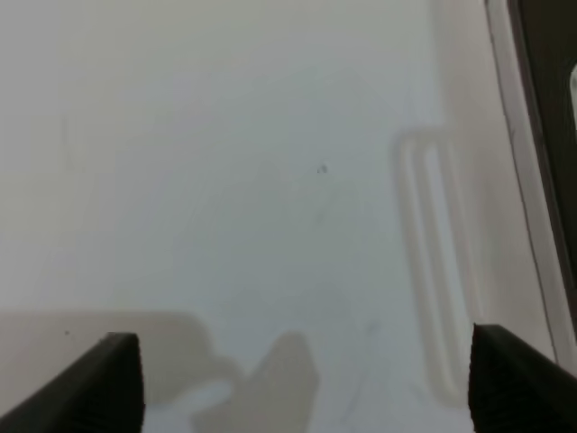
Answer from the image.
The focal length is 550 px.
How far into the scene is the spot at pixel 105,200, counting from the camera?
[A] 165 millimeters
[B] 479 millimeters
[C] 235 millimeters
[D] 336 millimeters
A
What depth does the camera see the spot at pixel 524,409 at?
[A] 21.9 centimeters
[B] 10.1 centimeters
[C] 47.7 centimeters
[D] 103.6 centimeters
B
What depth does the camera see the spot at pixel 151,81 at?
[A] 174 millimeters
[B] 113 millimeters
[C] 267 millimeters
A
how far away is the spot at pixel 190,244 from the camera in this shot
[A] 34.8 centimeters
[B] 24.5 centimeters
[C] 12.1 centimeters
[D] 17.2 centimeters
D
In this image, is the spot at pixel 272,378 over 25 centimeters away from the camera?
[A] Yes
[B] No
B
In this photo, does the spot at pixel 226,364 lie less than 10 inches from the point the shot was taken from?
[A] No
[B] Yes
B
